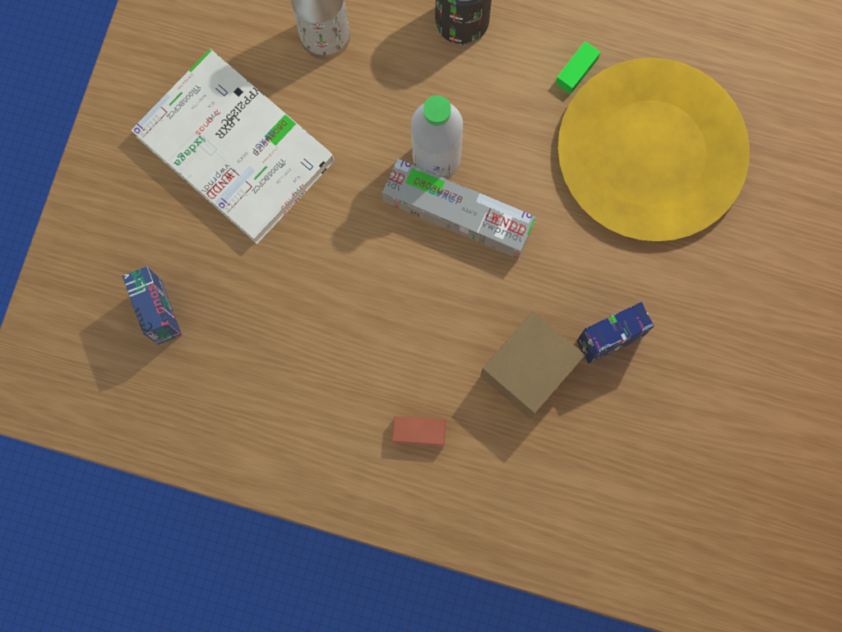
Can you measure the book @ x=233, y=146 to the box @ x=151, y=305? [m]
0.22 metres

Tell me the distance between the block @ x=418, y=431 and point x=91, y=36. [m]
1.17 metres

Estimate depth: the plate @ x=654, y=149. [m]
1.51 metres

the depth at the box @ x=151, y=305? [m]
1.41 metres

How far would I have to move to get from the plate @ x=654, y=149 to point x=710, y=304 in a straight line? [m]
0.20 metres

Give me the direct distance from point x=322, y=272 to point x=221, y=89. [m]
0.25 metres

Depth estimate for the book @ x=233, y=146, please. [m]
1.50 metres

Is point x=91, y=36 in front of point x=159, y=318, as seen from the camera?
no

